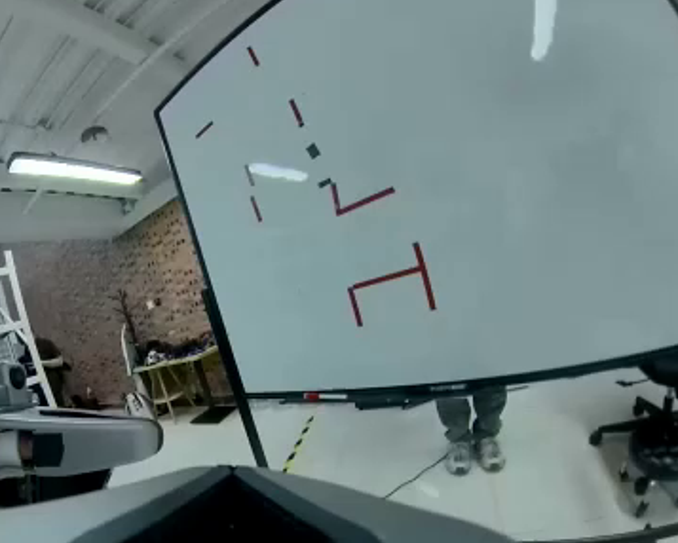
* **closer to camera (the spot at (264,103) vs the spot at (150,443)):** The spot at (150,443)
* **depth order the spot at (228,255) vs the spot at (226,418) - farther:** The spot at (226,418)
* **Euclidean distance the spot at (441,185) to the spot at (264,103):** 404 millimeters
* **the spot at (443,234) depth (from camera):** 524 millimeters
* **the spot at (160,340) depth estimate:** 2891 millimeters
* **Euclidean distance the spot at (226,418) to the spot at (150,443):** 2828 millimeters
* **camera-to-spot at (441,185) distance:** 516 millimeters
